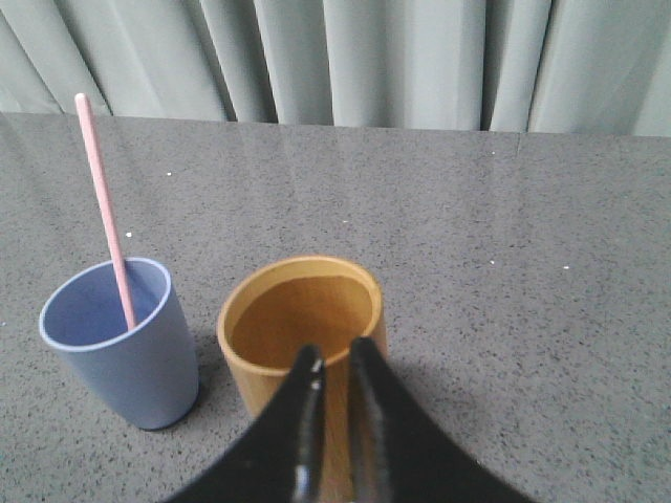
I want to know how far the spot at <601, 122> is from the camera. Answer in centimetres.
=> It's roughly 59.2 centimetres from the lens.
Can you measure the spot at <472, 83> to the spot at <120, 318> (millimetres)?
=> About 453 millimetres, straight-line.
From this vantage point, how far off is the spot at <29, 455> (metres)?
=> Its depth is about 0.357 metres.
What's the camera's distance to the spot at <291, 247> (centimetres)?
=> 49.7 centimetres or so.
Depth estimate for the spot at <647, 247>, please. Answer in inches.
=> 17.2 inches.
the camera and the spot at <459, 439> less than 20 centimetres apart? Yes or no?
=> no
